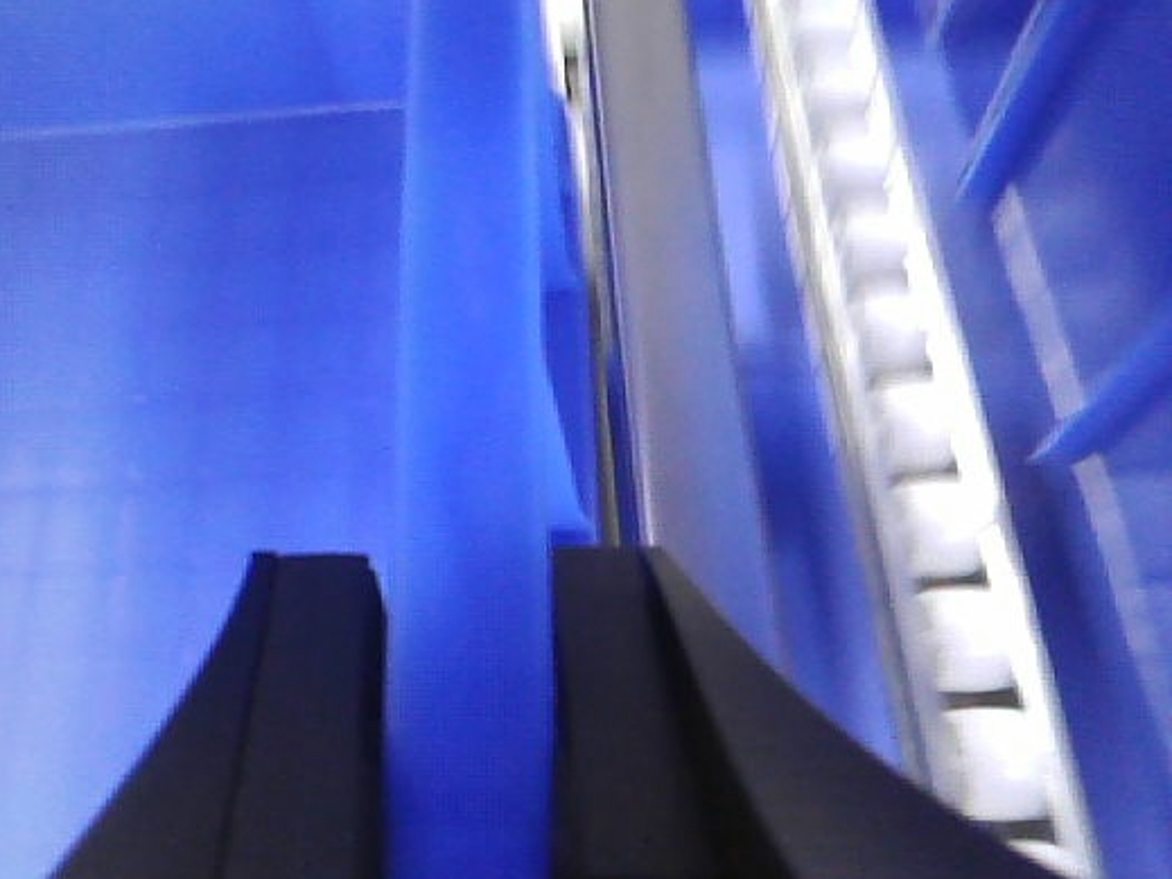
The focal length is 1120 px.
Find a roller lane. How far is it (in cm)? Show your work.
Location: (879, 335)
Opposite edges: (825, 373), (961, 338)
Apparent size = √((961 - 825)² + (373 - 338)²) = 140 px
Actual size ≈ 4.4 cm
Distance = focal length × actual size / apparent size = 1120 × 4.4 / 140 = 35.2 cm
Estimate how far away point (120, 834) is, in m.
0.072
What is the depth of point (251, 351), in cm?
30.1
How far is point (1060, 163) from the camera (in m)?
0.336
